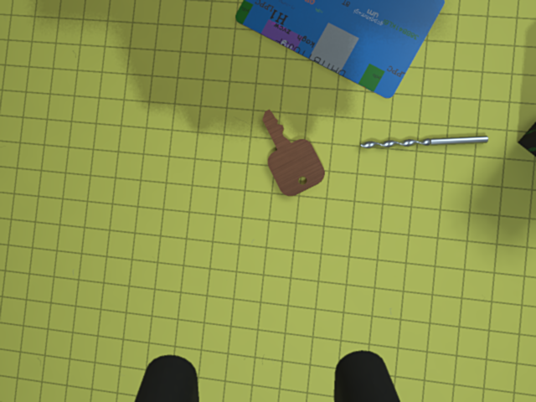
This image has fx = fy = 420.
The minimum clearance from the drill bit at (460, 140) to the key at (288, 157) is 20 mm.
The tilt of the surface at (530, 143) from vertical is 0 degrees.
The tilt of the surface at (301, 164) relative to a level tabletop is 0 degrees.
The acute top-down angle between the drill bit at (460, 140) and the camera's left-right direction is 2 degrees.
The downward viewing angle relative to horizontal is 84 degrees.
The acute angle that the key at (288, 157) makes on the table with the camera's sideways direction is 64 degrees.
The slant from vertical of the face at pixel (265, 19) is 90 degrees.
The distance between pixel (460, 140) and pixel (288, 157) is 78 mm.
